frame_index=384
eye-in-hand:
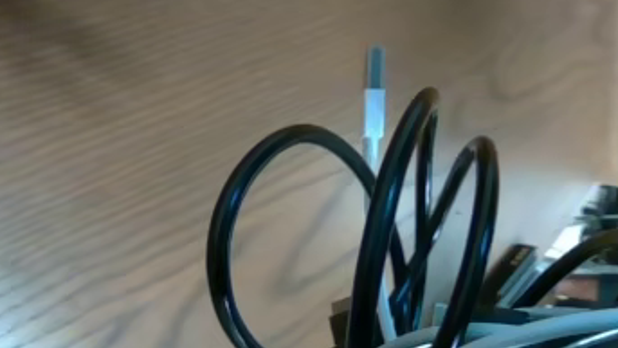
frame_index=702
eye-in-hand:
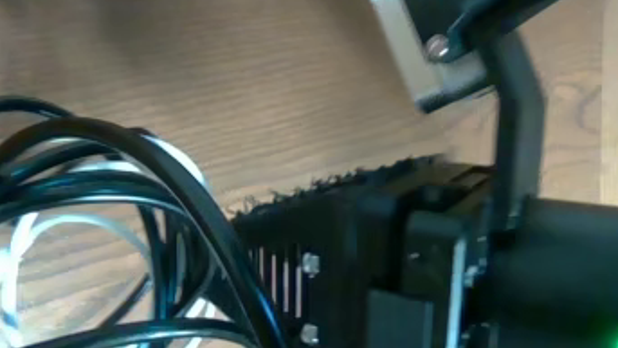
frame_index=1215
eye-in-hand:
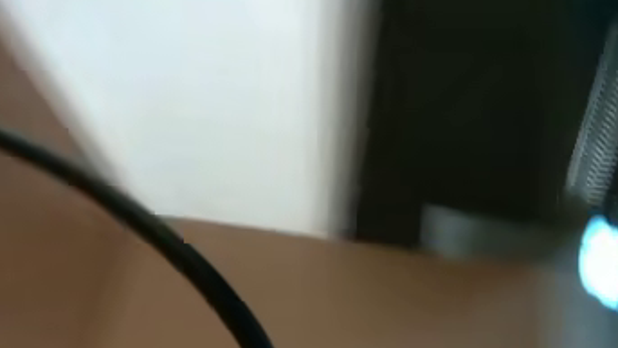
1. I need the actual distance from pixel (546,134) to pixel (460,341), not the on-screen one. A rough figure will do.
~0.47 m
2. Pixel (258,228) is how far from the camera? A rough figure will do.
~1.09 m
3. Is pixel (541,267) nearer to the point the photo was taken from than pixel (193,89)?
no
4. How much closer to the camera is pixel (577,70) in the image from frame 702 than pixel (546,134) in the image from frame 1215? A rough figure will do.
0.44 m
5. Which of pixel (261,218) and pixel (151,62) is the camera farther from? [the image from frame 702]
pixel (151,62)
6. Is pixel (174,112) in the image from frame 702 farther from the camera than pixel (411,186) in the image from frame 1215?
no
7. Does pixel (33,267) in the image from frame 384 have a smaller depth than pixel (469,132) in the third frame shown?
yes
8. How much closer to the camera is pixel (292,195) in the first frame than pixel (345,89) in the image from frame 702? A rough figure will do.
0.06 m
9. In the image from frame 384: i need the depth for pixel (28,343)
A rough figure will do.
~0.24 m
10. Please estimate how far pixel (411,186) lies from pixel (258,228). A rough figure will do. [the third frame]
~0.30 m
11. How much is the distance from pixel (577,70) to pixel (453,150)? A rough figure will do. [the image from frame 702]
~0.30 m
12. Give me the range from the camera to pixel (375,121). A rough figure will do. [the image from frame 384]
~0.42 m
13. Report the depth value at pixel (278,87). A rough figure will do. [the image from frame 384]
~0.35 m
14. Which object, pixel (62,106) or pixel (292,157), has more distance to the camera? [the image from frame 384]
pixel (292,157)
